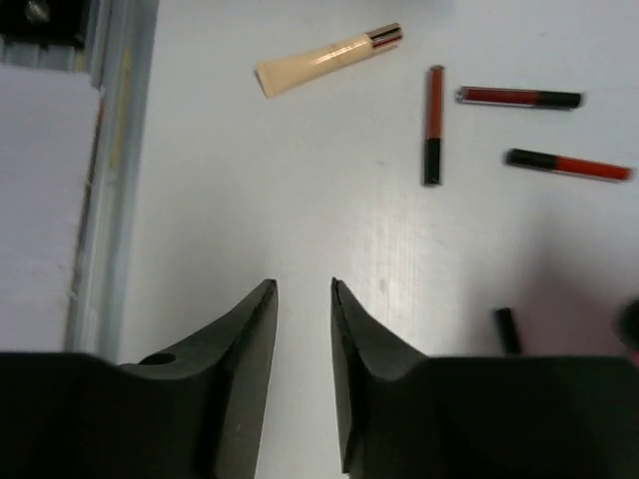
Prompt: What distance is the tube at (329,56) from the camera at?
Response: 336mm

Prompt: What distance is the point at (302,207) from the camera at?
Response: 329mm

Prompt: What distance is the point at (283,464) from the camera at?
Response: 305mm

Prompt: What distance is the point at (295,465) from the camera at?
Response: 305mm

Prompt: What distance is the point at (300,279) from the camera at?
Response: 322mm

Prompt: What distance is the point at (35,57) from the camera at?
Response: 334mm

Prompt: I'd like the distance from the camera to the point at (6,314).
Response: 305mm

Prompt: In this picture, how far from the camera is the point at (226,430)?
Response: 70mm

